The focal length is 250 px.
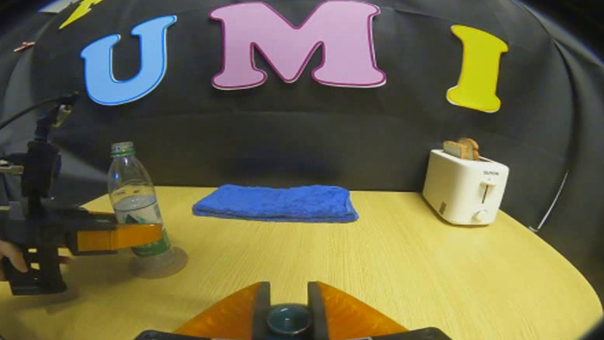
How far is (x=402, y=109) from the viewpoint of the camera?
1.865 feet

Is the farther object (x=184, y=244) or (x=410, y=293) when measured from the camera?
(x=184, y=244)

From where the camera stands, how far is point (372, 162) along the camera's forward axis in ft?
2.10

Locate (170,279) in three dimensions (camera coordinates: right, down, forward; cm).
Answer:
(-19.0, 17.5, 28.9)

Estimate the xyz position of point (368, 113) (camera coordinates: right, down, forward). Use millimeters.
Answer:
(164, -159, 578)

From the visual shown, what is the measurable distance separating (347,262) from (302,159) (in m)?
0.34

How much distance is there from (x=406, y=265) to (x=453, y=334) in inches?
6.53

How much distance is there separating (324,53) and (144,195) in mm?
487

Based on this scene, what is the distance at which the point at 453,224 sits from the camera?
0.49 metres

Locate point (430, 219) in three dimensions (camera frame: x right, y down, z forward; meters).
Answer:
(0.306, 0.125, 0.521)

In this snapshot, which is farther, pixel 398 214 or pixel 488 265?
pixel 398 214

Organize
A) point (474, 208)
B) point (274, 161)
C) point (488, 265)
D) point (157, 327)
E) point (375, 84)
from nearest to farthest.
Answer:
1. point (157, 327)
2. point (488, 265)
3. point (474, 208)
4. point (375, 84)
5. point (274, 161)

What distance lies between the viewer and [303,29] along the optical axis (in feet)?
1.60

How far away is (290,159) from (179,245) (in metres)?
0.36

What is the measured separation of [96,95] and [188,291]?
2.235 feet

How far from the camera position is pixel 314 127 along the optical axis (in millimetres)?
599

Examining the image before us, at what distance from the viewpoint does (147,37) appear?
466 mm

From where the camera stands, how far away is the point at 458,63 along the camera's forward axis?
0.49m

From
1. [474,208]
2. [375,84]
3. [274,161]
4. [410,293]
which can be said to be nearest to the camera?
[410,293]

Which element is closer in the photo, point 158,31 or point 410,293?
point 410,293

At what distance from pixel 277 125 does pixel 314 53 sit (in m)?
0.22

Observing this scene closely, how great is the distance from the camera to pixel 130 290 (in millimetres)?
243

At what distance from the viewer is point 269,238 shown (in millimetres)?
441
